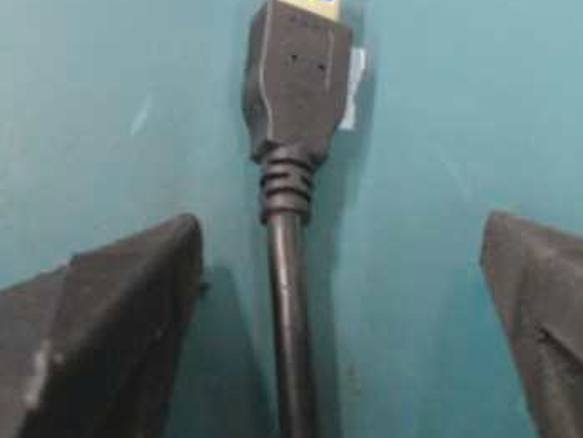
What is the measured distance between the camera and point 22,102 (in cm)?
15.4

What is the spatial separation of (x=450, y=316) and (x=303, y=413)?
2.6 centimetres

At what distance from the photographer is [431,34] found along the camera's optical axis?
178mm

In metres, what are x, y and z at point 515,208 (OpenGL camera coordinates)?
(0.034, 0.002, -0.167)

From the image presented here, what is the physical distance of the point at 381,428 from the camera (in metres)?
0.148

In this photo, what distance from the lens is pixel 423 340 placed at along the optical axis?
155 mm

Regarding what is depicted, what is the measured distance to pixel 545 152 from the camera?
6.83 inches

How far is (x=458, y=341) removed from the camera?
156 mm

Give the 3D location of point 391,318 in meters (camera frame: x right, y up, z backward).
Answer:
(0.014, -0.014, -0.155)

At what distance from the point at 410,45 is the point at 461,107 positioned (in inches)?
0.52

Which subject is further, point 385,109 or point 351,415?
point 385,109

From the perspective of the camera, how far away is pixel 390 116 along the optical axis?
16.9 cm

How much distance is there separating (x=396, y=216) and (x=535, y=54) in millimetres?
41

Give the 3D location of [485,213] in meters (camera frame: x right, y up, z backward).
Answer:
(0.029, 0.001, -0.165)

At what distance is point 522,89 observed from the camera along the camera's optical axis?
7.00 inches

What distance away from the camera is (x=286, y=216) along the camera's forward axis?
164mm

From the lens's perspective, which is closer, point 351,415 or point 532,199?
point 351,415

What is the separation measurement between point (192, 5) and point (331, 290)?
0.161 ft

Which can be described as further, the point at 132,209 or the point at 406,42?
the point at 406,42
